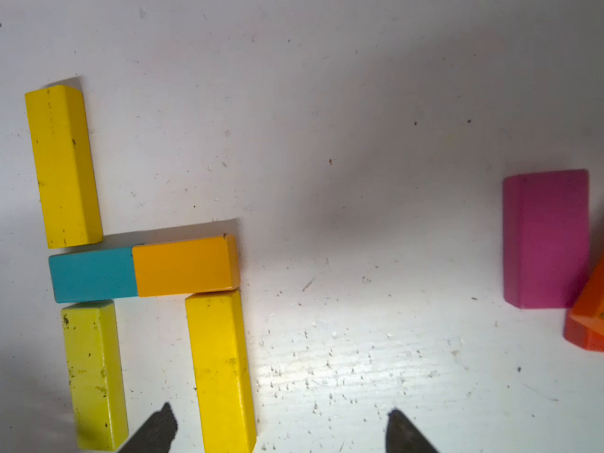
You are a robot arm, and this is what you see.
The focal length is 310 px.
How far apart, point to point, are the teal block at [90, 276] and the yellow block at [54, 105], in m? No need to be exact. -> 0.10 m
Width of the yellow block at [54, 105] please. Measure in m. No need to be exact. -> 0.03 m
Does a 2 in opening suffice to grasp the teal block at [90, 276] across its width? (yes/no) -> yes
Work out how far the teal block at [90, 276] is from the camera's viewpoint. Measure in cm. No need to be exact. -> 19 cm
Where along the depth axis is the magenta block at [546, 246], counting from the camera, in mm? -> 142 mm
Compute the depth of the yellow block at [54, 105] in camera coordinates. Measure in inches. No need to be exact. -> 7 in
